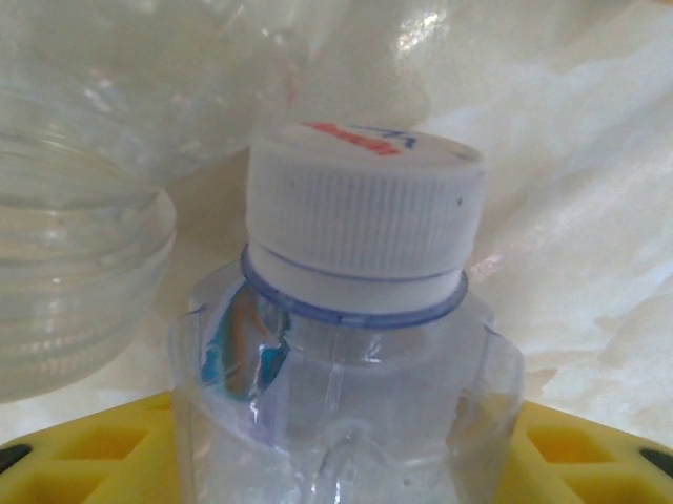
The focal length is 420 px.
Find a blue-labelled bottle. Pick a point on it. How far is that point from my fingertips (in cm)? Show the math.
Where the fingertips would meet: pixel (333, 406), depth ≈ 9.4 cm
Blue-labelled bottle: pixel (347, 377), depth ≈ 7.8 cm
Ahead = object depth - fingertip depth = 7.8 - 9.4 = -1.6 cm
Right of the fingertips ≈ 0.3 cm
Down from the fingertips ≈ -1.1 cm
Distance = sqrt(ahead^2 + right^2 + down^2) = sqrt((-1.6)^2 + 0.3^2 + (-1.1)^2) = 2.0 cm
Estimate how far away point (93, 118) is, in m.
0.078
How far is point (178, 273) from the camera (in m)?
0.094
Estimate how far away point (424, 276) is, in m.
0.080
